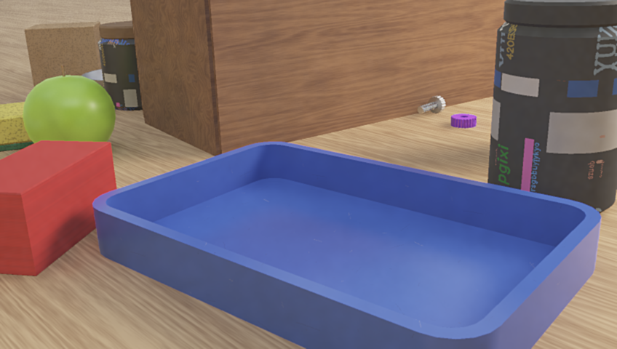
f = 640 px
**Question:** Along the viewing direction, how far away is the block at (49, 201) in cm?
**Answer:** 37.6

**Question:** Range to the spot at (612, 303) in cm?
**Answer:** 32.0

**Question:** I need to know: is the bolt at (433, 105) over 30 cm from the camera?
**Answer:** yep

